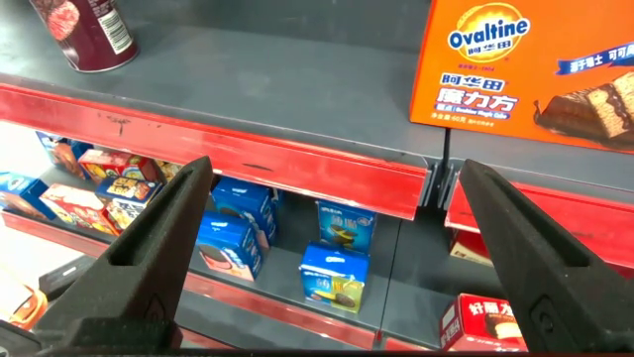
Q1. What's the distance from my viewpoint to the orange box at x=525, y=68?
A1. About 19.0 cm.

Q2. how about the spot at x=274, y=305, is it farther than 100 cm from the camera
A2. no

Q3. camera to the spot at x=492, y=84 longer than camera to the spot at x=581, y=253?
A3. yes

Q4. Camera distance of the spot at x=68, y=206?
A4. About 62.8 cm from the camera.

Q5. When you look at this picture and think about how far things are from the camera, which would you say is nearer, the spot at x=278, y=167 or the spot at x=61, y=80?
A5. The spot at x=278, y=167 is closest.

